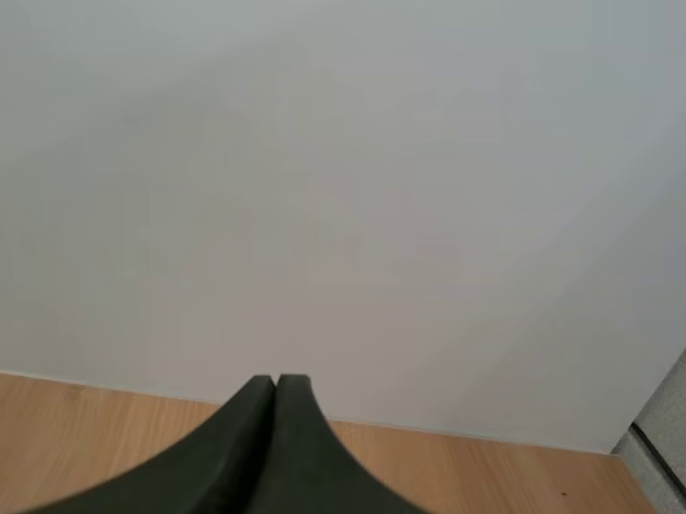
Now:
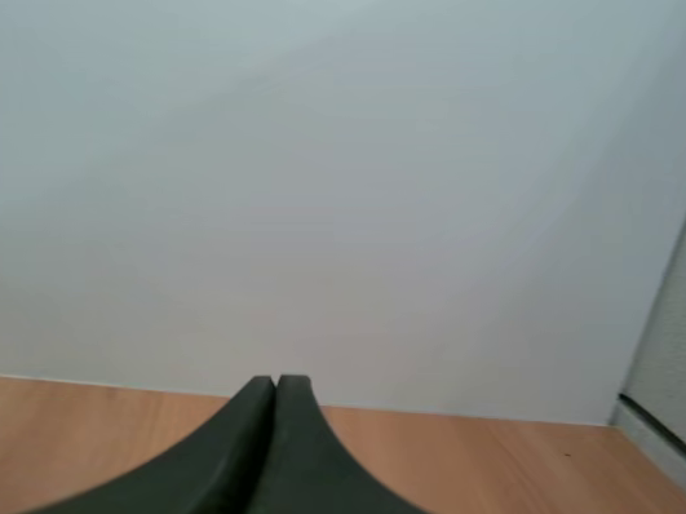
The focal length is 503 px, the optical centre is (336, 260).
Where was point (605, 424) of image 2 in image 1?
[608, 452]
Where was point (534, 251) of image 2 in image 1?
[566, 279]
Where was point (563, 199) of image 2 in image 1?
[614, 226]
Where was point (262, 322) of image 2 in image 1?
[244, 329]
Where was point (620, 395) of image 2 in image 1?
[632, 425]
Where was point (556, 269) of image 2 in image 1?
[588, 300]
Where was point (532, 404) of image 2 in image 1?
[534, 429]
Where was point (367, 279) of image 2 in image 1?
[367, 295]
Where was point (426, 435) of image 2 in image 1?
[414, 461]
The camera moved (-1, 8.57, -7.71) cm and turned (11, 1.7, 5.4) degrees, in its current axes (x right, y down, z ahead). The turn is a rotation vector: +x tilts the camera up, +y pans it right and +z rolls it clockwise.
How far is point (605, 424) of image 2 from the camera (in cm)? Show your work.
Match in image 1: (608, 452)
Lens distortion: small
Without the rotation = (608, 452) rotated by (-11, -1.7, -5.4) degrees = (636, 539)
Shift in y = 539 - 424 = 115 px
Pixels from centre = 539 - 260 = 279 px
Depth = (focal length · move down - pixels from centre · move ahead) / shift = (503 · 8.57 - 279 · (-7.71)) / 115 = (4310.71 - (-2151.09)) / 115 = 6461.8 / 115 = 56.2 cm
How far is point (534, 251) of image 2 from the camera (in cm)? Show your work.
Match in image 1: (566, 279)
Lens distortion: small
Without the rotation = (566, 279) rotated by (-11, -1.7, -5.4) degrees = (558, 355)
Shift in y = 355 - 251 = 104 px
Pixels from centre = 355 - 260 = 95 px
Depth = (focal length · move down - pixels from centre · move ahead) / shift = (503 · 8.57 - 95 · (-7.71)) / 104 = (4310.71 - (-732.45)) / 104 = 5043.16 / 104 = 48.5 cm
